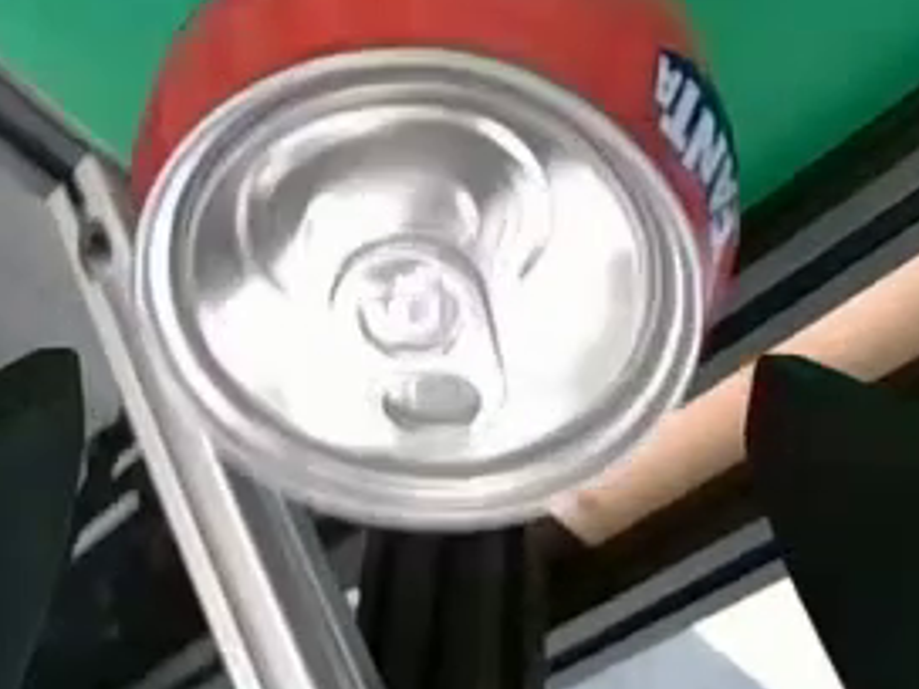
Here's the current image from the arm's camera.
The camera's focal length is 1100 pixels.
With the gripper opened to 0.03 metres, will the silver lid fit between the fingers?
[1] No
[2] Yes
=> 1
What distance separates the red cola can from the camera?
[1] 0.070 metres
[2] 0.224 metres
[3] 0.152 metres
[4] 0.103 metres
=> 4
